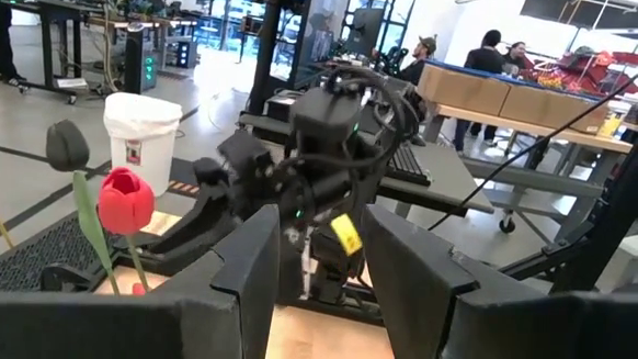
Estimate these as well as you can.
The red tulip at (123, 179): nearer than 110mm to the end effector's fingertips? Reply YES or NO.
NO.
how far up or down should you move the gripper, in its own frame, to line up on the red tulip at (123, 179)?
46mm down.
